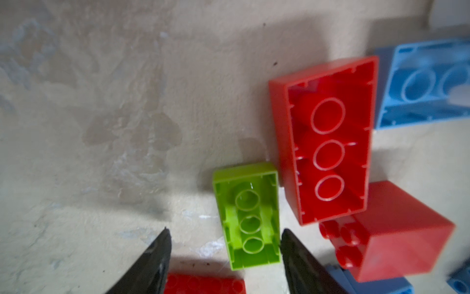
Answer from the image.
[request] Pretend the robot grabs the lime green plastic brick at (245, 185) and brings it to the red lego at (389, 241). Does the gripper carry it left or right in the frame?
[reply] right
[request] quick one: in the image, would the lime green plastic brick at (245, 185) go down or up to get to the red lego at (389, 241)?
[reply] down
